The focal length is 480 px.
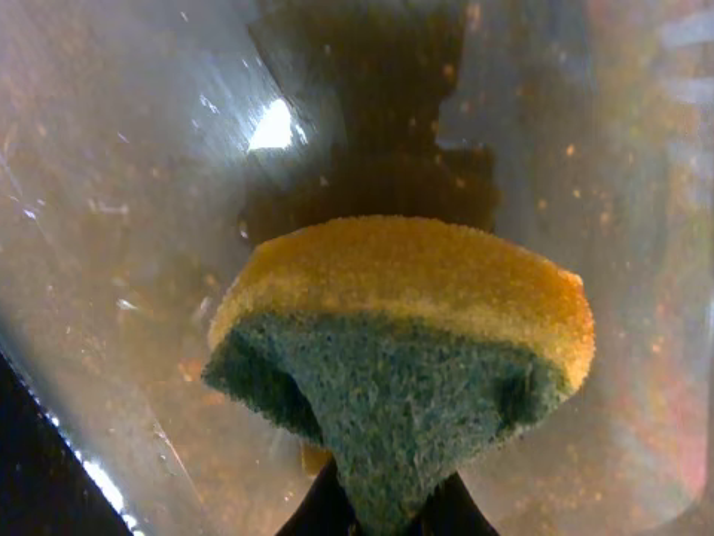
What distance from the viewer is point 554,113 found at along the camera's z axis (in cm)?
8.6

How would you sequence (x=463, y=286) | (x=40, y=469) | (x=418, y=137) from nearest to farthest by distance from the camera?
(x=463, y=286)
(x=418, y=137)
(x=40, y=469)

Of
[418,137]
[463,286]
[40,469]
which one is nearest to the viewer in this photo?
[463,286]

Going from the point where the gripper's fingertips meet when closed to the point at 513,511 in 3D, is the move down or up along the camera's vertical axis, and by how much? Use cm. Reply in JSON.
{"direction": "down", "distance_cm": 3.2}

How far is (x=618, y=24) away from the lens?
0.08 metres

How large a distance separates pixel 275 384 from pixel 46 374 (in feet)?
0.21

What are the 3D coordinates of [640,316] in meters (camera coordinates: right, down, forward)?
(0.063, 0.011, 0.104)

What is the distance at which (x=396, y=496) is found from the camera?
0.216ft

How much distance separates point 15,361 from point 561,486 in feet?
0.45

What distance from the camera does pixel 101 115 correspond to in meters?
0.09

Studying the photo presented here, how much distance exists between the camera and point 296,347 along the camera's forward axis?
70mm

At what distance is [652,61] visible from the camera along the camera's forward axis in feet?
0.27

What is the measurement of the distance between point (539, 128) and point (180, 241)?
0.238 feet

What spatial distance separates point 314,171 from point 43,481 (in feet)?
0.31

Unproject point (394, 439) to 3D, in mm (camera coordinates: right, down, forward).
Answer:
(5, 24, 68)

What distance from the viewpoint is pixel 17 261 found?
3.94 inches

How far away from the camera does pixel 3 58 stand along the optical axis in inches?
3.31

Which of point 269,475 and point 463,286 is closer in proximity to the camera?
point 463,286

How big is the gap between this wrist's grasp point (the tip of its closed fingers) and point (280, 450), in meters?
0.04

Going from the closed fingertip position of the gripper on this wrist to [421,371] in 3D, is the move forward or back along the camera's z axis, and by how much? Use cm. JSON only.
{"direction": "back", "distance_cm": 2.9}

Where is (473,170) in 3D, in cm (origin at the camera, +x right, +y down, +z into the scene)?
(2.2, -1.9, 9.1)

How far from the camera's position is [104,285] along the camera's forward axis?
102 millimetres

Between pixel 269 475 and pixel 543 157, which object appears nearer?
pixel 543 157

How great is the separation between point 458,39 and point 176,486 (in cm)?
12.3

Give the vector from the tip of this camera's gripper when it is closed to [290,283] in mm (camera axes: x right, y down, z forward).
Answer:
(-15, -32, -24)

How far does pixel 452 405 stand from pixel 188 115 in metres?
0.07
